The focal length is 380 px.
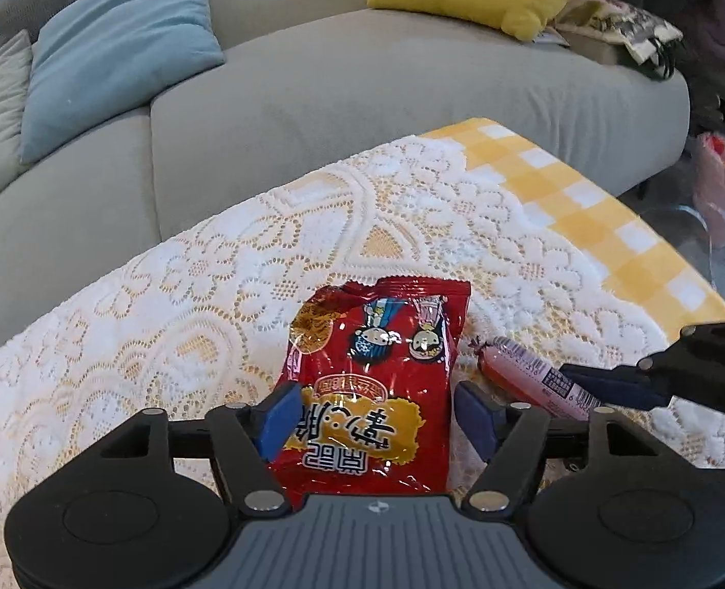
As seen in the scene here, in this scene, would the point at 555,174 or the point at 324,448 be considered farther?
the point at 555,174

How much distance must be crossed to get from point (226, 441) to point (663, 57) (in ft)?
2.737

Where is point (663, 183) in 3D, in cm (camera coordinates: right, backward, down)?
(75.8, -71.7, -28.6)

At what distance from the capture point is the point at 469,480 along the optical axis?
0.475 feet

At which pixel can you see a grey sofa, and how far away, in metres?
[375, 99], 0.374 metres

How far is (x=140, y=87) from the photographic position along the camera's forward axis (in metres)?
0.484

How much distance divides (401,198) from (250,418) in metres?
0.197

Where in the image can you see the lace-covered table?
[181,315]

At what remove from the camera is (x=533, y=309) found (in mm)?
193

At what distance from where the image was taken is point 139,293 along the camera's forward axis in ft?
0.793

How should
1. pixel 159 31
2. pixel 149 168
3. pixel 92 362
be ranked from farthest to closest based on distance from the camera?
1. pixel 159 31
2. pixel 149 168
3. pixel 92 362

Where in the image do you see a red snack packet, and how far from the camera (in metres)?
[375, 392], 0.151 metres

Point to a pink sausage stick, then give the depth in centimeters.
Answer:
[535,381], 14.7 centimeters

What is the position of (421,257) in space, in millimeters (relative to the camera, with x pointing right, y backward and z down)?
(35, -225, -22)

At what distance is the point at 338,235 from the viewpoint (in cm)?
24.7

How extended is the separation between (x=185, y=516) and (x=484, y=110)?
17.46 inches

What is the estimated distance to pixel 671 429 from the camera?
13.6cm

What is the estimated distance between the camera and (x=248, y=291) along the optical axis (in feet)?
0.747

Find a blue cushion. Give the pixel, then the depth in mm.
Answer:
(119, 42), 453 mm

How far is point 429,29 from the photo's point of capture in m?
0.504

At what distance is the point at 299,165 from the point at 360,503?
0.310 meters

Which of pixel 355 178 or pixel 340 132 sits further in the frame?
pixel 340 132
